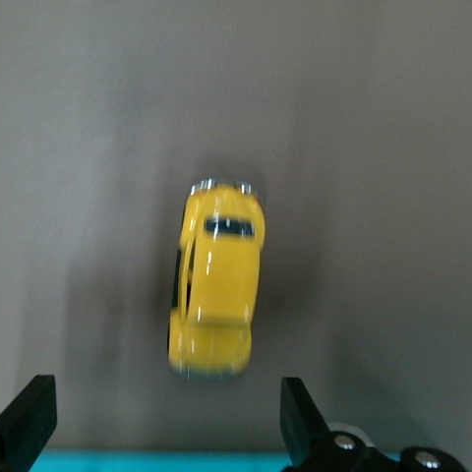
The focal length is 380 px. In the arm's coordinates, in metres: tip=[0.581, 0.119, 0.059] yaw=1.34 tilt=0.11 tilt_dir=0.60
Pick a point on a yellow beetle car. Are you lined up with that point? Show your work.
Yellow beetle car: pixel (222, 235)
Where the gripper would land: (168, 357)
Offset right in the picture ≈ 0.027 m
Offset up in the picture ≈ 0.062 m
Picture right, in the arm's axes = (cos(yaw), sin(yaw)) = (cos(1.34), sin(1.34)) = (0.229, 0.973)
Picture up, in the arm's axes = (-sin(yaw), cos(yaw)) = (-0.973, 0.229)
Move = offset right · picture right + offset up · picture up = 0.027 · (0.229, 0.973) + 0.062 · (-0.973, 0.229) = (-0.054, 0.040) m
New position = tip + move = (0.581, 0.119) + (-0.054, 0.040) = (0.527, 0.159) m
Length of the move = √((-0.054)² + 0.040²) = 0.067 m
Lined up (within 0.02 m)? 0.067 ≥ 0.02, so no
